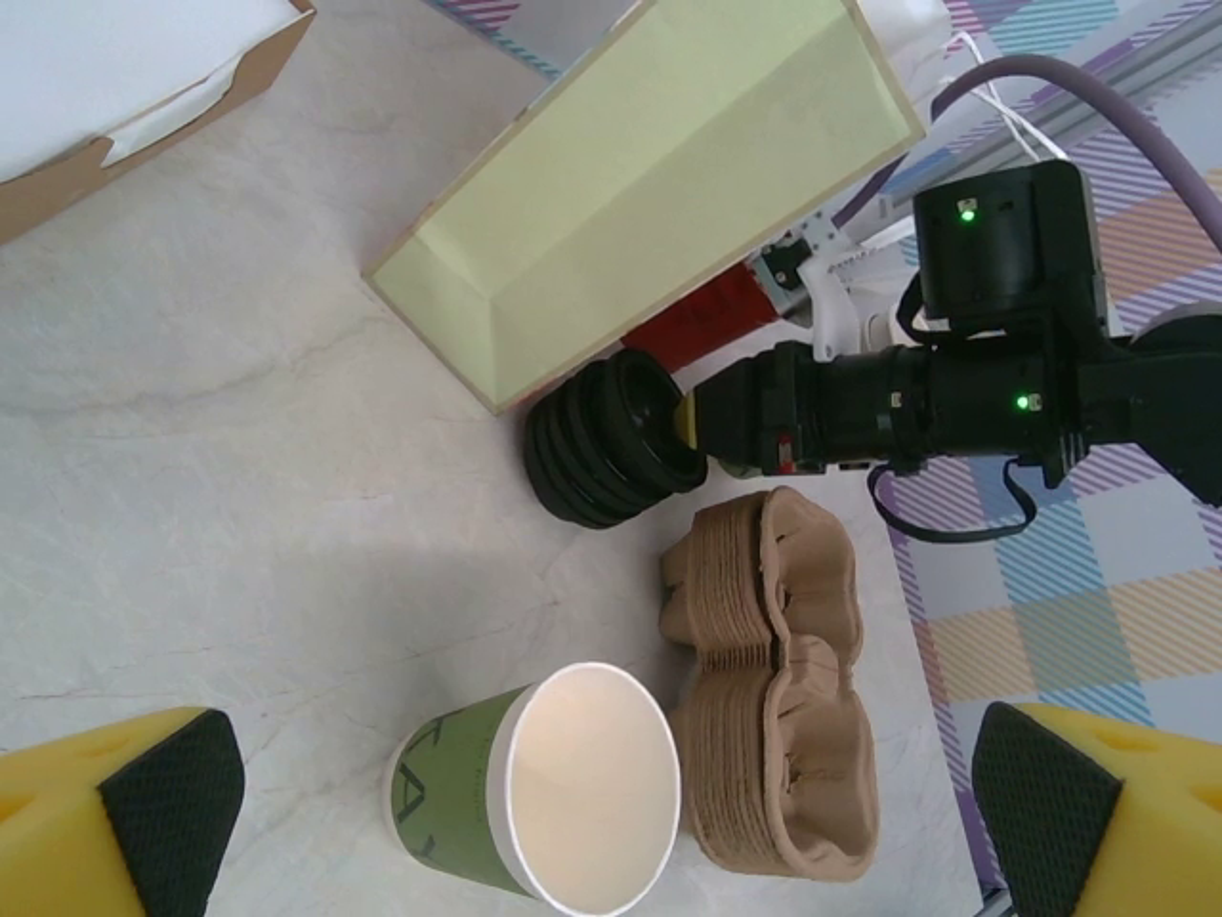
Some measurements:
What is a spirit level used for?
It is used to check whether a surface is level or upright.
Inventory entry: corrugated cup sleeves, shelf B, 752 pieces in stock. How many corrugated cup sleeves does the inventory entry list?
752 pieces
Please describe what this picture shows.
A black robot arm reaches over a pale marbled surface holding paper goods and a stack of round black items, with yellow and black gripper fingers at the bottom edges of the view.
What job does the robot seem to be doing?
It seems to be handling or sorting takeaway drink supplies on a table.
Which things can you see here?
There is a green paper cup, a stack of brown molded carriers, a stack of round black items, a pale open box, a white and brown box, and a black robot arm.
Report the depth value at the cup located at x=457, y=803. (in centimetres) Roughly is fine.
27
How far do you reckon the carrier located at x=774, y=707 is from the cup located at x=457, y=803? (in centimetres) Roughly is fine.
18
Compute the depth of the carrier located at x=774, y=707 in camera coordinates. (in centimetres) Roughly is fine.
38
